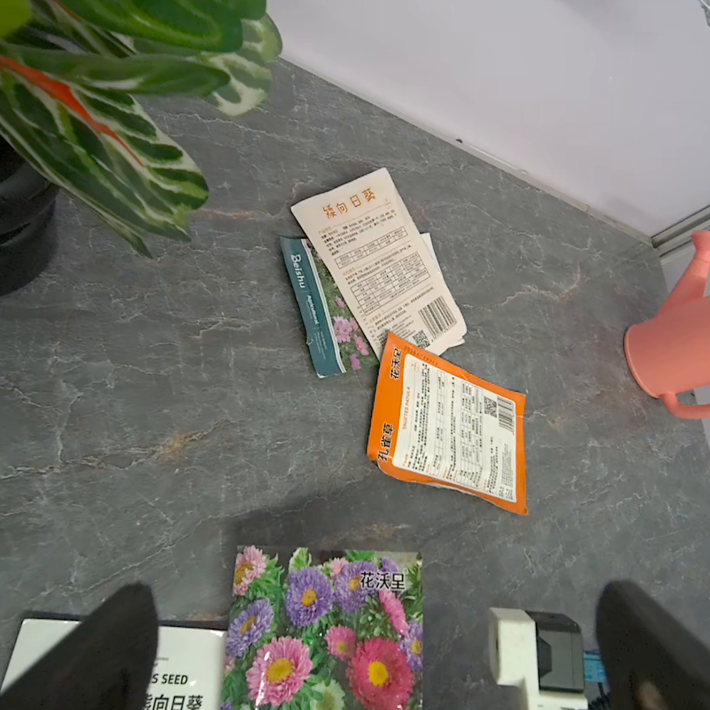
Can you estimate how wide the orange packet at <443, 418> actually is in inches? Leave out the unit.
4.2

